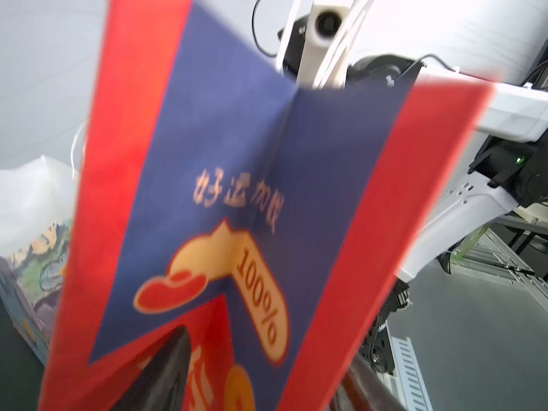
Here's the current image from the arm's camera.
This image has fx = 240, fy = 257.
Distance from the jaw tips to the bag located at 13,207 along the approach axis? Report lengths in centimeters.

24

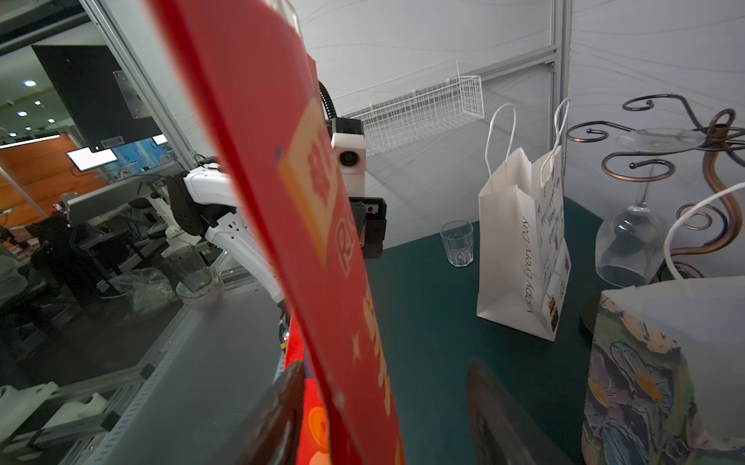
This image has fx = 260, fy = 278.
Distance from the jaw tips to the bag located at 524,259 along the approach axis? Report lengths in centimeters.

32

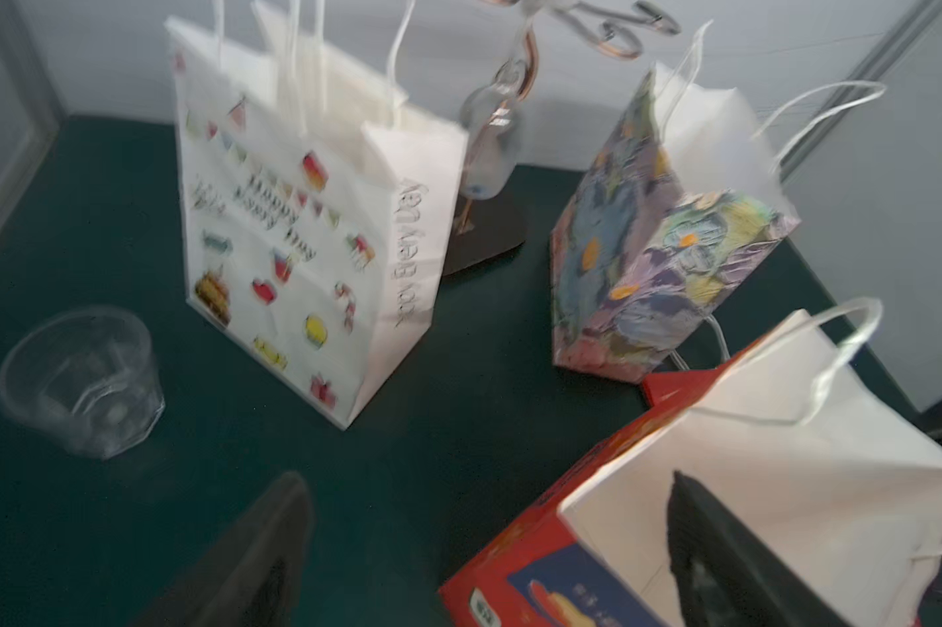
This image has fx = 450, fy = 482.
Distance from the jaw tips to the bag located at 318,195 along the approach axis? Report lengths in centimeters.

21

